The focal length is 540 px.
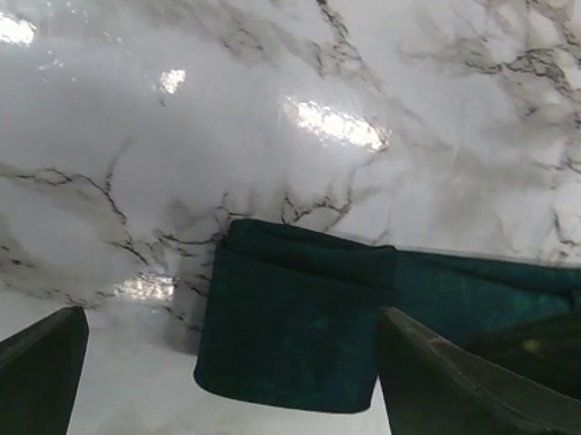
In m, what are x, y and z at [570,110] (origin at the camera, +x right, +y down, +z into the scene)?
(0.133, -0.051, 0.270)

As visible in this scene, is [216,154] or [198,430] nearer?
[216,154]

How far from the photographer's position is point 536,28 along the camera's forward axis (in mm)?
246

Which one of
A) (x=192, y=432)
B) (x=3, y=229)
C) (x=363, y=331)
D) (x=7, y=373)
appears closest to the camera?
(x=7, y=373)

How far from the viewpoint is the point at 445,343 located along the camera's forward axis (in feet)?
0.37

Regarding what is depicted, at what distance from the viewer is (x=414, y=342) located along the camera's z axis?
4.51 inches

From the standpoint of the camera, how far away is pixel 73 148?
16.3 centimetres

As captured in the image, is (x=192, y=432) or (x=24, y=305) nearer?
(x=24, y=305)

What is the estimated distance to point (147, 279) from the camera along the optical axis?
0.602 ft

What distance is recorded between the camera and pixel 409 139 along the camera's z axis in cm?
22.6

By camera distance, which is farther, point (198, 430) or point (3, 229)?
point (198, 430)

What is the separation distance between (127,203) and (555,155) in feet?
0.68

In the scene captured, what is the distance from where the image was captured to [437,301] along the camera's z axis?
23.9cm

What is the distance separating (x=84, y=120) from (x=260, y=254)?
0.230 feet

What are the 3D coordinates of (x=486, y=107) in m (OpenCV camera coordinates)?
(0.085, -0.047, 0.243)

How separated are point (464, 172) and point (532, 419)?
0.18 metres

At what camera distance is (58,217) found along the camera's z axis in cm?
16.5

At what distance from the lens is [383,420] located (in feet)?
0.84

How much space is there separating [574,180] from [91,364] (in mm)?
247

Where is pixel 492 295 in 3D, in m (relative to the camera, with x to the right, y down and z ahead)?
(0.094, 0.037, 0.256)

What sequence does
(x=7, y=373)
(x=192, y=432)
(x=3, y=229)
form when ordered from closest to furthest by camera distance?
1. (x=7, y=373)
2. (x=3, y=229)
3. (x=192, y=432)

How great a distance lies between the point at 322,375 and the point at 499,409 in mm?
108

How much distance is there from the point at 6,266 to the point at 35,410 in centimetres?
6.7
